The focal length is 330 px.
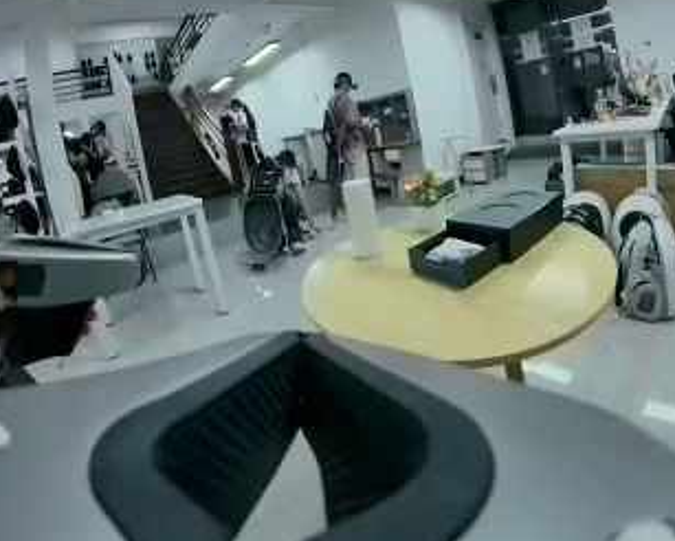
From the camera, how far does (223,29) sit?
3526 mm

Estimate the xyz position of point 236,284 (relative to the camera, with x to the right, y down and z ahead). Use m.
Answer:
(-0.753, 0.126, 2.475)

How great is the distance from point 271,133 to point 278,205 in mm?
2813

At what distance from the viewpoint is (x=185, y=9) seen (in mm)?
2525

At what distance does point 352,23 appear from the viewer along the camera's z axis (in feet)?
11.446

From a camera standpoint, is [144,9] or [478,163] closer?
[144,9]

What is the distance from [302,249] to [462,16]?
4170 mm

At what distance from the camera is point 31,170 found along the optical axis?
2164 millimetres

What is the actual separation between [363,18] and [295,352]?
454.0 centimetres

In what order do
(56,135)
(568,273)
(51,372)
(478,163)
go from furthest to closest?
(478,163) → (56,135) → (51,372) → (568,273)

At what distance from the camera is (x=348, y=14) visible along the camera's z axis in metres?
3.467

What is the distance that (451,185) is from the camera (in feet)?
12.025

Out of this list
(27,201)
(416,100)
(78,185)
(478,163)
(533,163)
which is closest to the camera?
(27,201)

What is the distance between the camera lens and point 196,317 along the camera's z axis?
82.36 inches

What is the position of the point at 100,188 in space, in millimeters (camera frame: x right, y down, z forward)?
(-2340, -694, 2731)

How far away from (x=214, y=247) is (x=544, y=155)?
479.2cm

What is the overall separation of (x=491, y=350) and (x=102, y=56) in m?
5.747

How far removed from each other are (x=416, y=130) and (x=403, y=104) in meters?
0.360

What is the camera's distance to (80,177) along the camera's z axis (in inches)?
112.23

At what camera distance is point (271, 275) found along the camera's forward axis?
255.6 cm

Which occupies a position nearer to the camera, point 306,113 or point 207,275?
point 207,275

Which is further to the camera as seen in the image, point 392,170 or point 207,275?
point 392,170

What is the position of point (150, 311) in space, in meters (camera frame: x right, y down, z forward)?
(-1.322, 0.348, 2.237)
